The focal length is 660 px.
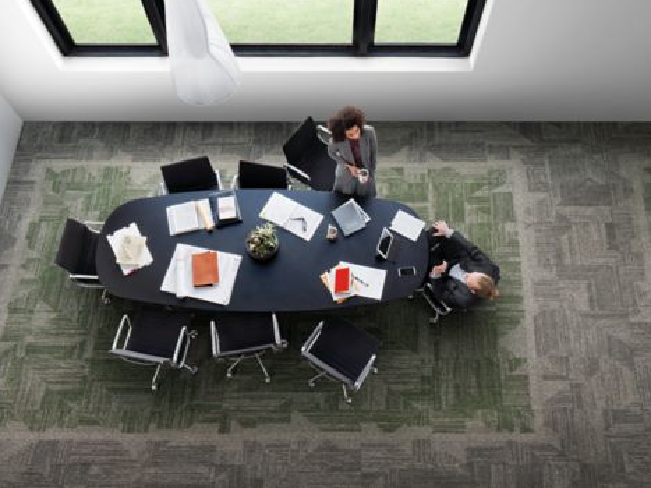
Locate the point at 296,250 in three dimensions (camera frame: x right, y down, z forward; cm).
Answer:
(-21, 4, 473)

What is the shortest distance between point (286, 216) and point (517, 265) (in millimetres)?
2083

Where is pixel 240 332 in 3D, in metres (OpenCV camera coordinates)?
(-0.62, 0.64, 4.84)

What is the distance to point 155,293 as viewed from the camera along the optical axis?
4.63m

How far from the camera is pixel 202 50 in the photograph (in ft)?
11.3

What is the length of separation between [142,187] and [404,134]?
8.04 feet

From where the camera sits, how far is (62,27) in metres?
5.52

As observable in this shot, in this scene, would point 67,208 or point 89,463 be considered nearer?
point 89,463

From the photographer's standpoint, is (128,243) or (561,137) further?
(561,137)

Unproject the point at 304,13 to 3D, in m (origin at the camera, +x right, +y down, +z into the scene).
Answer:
(-0.17, -1.92, 5.52)

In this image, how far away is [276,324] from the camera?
188 inches

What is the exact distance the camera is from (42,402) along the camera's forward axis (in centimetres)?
521

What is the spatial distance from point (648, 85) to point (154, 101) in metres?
4.37

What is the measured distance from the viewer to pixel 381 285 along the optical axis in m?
4.63

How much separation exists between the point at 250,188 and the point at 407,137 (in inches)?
68.9

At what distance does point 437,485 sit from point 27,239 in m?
3.99

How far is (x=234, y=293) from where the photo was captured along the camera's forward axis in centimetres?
459

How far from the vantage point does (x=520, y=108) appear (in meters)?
6.02

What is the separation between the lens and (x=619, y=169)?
5985 mm

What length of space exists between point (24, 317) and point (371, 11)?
12.3 feet

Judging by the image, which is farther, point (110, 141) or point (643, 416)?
point (110, 141)
